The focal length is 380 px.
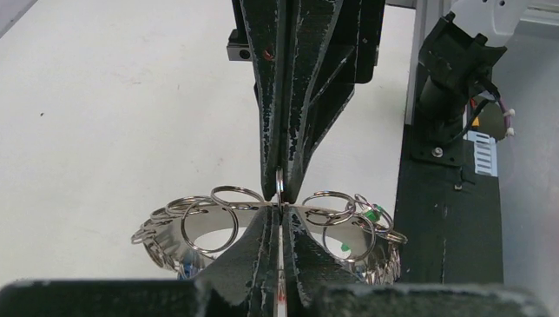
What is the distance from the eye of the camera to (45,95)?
0.59 meters

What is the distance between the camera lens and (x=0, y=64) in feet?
2.07

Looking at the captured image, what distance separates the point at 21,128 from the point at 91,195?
0.582 feet

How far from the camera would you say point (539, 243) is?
438mm

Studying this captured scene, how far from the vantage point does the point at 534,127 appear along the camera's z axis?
0.54m

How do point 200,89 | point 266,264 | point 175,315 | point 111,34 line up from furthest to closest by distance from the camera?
point 111,34
point 200,89
point 266,264
point 175,315

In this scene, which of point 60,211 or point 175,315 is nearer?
point 175,315

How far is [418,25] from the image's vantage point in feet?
2.17

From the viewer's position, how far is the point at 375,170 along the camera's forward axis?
0.50 meters

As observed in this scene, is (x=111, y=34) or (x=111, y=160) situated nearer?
(x=111, y=160)

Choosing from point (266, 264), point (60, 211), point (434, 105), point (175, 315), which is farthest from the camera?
point (434, 105)

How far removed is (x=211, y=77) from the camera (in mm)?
602

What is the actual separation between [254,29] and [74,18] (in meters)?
0.69

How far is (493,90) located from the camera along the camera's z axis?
1.432ft

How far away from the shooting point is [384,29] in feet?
2.16

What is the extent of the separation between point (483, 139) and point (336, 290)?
56.9 cm

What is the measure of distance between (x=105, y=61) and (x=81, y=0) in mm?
188

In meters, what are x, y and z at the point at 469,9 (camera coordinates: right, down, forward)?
(0.211, -0.165, 0.416)

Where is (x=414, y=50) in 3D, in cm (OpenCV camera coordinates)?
(22.5, -17.9, 62.6)

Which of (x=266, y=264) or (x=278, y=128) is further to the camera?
(x=278, y=128)

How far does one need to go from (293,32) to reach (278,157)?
1.93 inches

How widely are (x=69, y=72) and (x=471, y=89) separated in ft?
1.98

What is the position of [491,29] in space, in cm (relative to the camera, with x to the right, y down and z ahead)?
(23.3, -14.2, 40.9)
